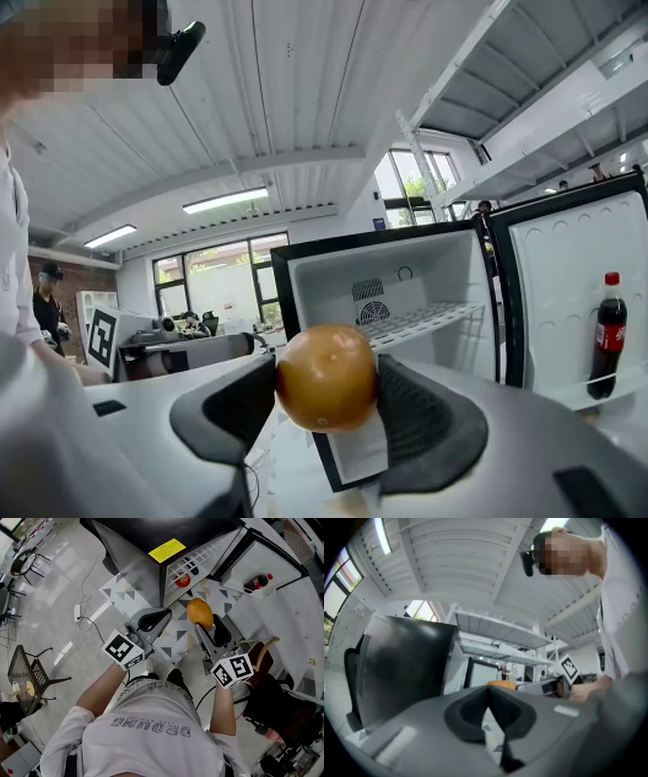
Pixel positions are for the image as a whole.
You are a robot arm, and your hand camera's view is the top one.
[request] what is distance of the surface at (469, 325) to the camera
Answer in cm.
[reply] About 34.4 centimeters.
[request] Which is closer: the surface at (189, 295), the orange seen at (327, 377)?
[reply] The closer one is the orange seen at (327, 377).
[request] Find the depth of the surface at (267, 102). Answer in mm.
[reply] 1382 millimeters from the camera.
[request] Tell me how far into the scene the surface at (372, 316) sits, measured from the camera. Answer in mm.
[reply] The camera is 460 millimeters from the surface at (372, 316).
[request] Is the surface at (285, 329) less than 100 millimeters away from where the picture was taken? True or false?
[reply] False
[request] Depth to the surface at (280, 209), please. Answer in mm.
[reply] The camera is 3742 millimeters from the surface at (280, 209).
